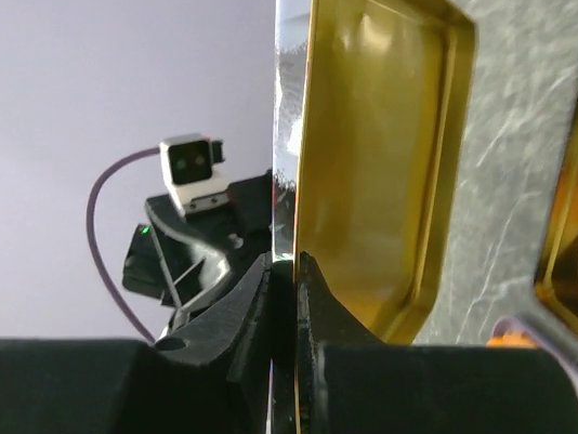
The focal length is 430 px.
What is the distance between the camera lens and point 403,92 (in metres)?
0.185

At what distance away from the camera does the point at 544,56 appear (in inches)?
12.99

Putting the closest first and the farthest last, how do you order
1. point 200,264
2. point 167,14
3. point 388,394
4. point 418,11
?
point 388,394, point 418,11, point 200,264, point 167,14

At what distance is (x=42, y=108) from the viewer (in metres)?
0.718

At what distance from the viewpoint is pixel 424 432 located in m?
0.029

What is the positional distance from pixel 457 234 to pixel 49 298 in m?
0.758

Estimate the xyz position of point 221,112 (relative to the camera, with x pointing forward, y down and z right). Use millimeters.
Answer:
(736, -181, -116)

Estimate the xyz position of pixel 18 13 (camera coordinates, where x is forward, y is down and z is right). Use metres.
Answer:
(0.668, -0.318, -0.422)

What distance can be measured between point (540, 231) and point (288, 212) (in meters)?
0.308

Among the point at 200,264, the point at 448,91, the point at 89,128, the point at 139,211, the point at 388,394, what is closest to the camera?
the point at 388,394

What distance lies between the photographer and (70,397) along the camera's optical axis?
1.26 inches

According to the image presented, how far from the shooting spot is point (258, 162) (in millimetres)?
768

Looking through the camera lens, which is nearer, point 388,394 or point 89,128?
point 388,394

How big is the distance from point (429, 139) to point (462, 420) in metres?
0.193

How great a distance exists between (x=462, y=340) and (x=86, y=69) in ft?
2.280

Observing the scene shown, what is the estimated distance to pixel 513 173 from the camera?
15.02 inches

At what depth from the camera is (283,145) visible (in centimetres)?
11.7

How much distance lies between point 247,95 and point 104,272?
1.405 ft

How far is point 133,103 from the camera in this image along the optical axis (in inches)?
28.47

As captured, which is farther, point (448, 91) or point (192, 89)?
point (192, 89)

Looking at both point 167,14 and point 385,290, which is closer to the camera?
point 385,290

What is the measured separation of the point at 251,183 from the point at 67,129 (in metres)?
0.494

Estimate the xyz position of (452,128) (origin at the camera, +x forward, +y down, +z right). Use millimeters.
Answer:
(212, -45, 83)
